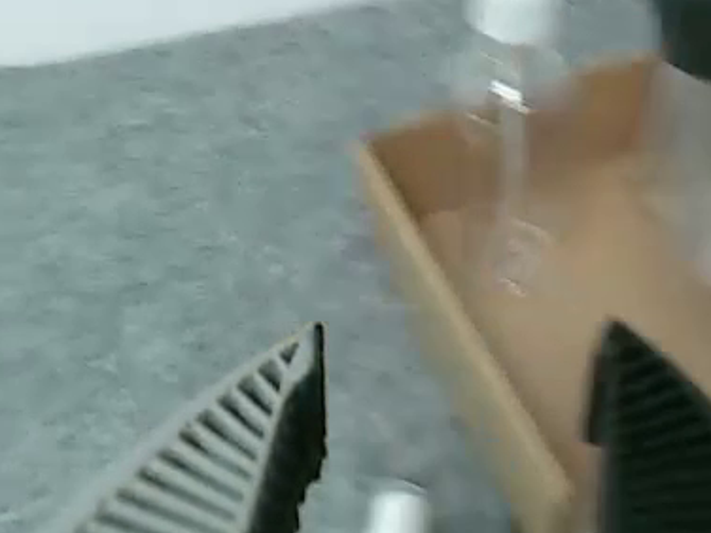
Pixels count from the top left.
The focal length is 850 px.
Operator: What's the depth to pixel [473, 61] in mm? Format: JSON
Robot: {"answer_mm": 259}
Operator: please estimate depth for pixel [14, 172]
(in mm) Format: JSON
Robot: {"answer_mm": 391}
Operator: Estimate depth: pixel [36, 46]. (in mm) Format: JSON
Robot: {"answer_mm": 441}
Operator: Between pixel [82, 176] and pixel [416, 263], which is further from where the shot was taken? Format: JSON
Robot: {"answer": "pixel [82, 176]"}
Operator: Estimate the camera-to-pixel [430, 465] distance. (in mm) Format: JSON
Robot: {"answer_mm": 277}
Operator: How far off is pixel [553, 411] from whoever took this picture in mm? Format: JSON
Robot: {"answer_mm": 285}
